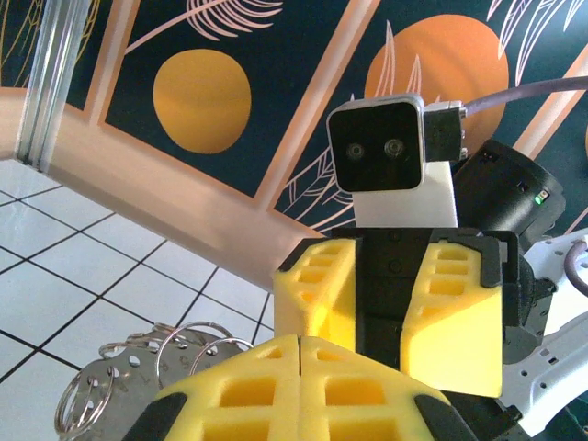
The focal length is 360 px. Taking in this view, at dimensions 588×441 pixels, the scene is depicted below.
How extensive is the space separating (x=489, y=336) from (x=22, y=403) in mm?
371

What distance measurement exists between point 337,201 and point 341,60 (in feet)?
0.785

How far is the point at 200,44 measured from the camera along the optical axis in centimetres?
60.5

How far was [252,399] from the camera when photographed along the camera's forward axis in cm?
7.2

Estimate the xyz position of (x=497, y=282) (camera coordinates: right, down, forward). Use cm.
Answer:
(6.4, 1.9, 11.2)

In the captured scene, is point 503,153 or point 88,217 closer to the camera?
point 503,153

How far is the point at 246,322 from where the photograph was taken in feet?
1.764

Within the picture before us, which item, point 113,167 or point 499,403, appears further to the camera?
point 113,167

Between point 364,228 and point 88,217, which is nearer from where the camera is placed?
point 364,228

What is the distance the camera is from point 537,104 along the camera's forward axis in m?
0.577

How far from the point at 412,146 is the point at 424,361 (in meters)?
0.099

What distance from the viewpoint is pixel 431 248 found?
142 mm

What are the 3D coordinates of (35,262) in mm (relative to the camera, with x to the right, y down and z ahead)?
(-318, 49, 446)

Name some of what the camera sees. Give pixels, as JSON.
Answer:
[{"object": "keyring", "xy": [118, 377]}]

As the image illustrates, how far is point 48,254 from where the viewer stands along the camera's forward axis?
46.6 centimetres

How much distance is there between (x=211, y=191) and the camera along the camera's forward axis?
0.686 metres

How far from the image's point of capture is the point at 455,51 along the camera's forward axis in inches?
22.30

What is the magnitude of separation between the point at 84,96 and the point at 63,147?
11.0 centimetres
